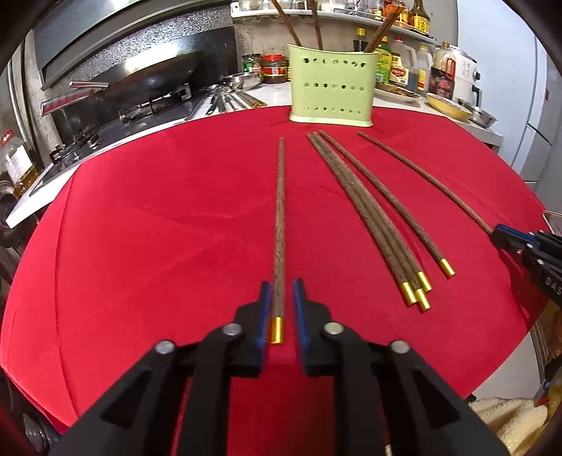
<question>How far from the camera would you say the point at (310, 195) is?</question>
<answer>19.3 cm</answer>
<question>If you measured from the camera, would the point at (171, 326) or the point at (252, 392) be closer?</question>
<answer>the point at (252, 392)</answer>
<question>What's the camera depth reading for the point at (370, 133)?</question>
<answer>28.8 cm</answer>
